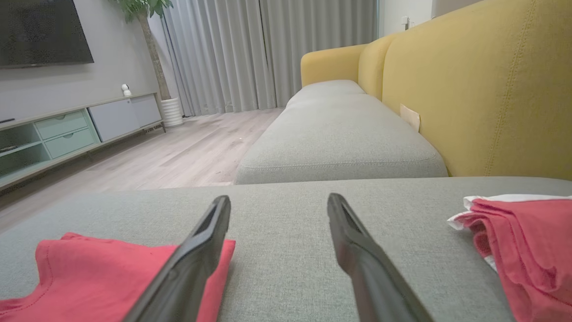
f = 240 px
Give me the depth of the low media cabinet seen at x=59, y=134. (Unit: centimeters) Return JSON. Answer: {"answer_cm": 179.1}
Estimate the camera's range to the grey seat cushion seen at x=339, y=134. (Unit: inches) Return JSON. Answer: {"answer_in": 28.8}
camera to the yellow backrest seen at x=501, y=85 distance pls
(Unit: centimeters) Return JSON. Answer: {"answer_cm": 46.8}
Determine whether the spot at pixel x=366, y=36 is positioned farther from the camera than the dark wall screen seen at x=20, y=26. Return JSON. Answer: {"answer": true}
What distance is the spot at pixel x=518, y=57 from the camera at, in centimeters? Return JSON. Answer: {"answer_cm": 43.9}
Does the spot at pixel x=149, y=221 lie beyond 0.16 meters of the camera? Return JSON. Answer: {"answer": true}
